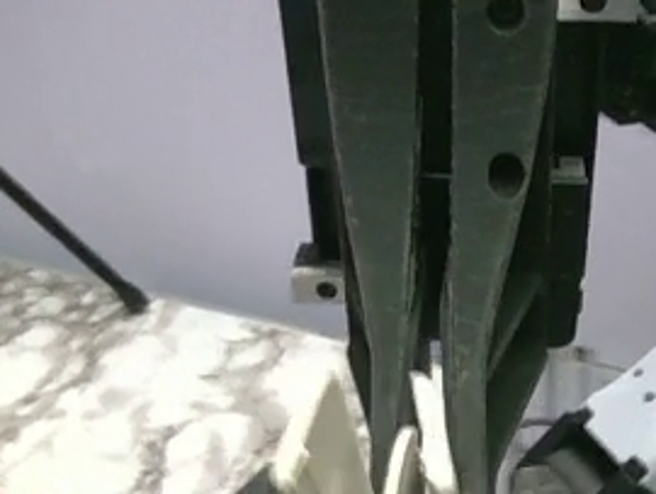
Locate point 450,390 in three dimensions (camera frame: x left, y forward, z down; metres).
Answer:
(-0.026, 0.196, 0.030)

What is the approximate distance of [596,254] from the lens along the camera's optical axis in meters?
0.809

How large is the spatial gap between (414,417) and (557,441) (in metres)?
0.361

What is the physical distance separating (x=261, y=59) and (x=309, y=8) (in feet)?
1.852

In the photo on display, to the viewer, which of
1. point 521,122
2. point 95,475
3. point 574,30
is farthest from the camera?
point 95,475

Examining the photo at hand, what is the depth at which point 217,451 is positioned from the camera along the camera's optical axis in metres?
0.683

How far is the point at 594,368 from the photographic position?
0.840 meters

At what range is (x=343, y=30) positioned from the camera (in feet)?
0.679

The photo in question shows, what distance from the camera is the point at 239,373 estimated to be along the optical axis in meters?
0.764

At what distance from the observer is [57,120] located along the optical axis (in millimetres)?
831

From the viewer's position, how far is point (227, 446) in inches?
27.13

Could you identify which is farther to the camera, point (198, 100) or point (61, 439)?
point (198, 100)

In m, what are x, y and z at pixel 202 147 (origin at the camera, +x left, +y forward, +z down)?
(0.100, 0.816, -0.079)

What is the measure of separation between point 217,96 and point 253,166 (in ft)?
0.207

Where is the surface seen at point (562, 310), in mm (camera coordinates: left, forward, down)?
(-61, 245, 16)

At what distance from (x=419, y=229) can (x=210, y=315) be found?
2.062ft

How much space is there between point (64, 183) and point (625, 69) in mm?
637

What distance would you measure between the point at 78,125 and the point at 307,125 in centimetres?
63.3

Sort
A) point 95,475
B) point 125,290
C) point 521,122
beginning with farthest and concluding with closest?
point 125,290 > point 95,475 > point 521,122

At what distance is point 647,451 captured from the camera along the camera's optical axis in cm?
49.4

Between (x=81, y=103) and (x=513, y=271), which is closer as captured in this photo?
(x=513, y=271)

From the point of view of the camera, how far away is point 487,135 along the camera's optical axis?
0.660ft

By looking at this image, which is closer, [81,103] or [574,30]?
[574,30]
